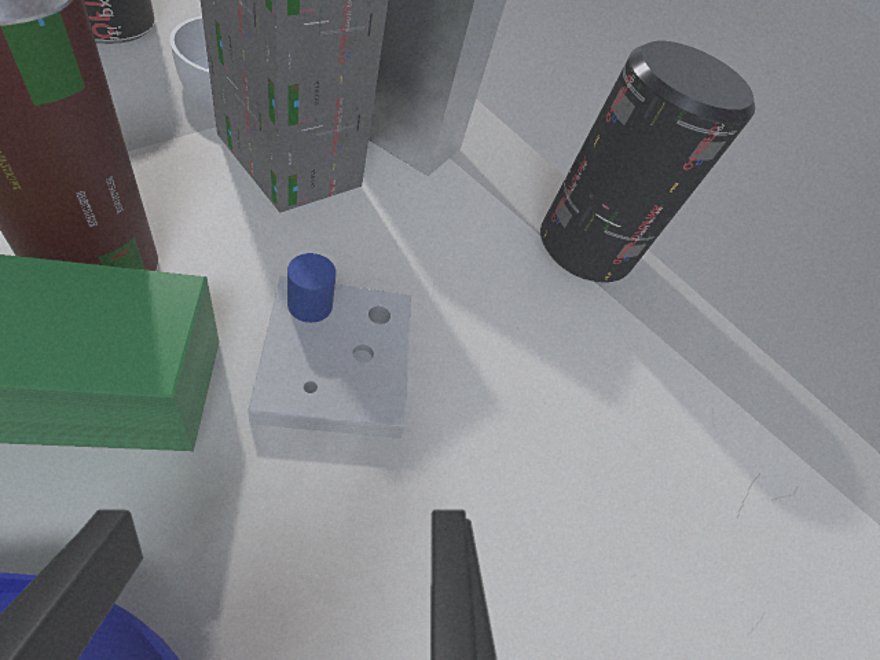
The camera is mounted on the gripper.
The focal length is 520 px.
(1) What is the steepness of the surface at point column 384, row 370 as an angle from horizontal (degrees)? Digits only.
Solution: 0
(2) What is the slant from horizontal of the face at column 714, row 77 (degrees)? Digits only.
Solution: 0
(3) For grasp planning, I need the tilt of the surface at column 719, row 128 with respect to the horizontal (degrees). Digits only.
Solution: 88
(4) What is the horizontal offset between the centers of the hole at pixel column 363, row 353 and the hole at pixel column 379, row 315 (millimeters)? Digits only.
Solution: 25
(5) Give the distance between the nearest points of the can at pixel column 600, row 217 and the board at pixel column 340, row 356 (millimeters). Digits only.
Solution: 105
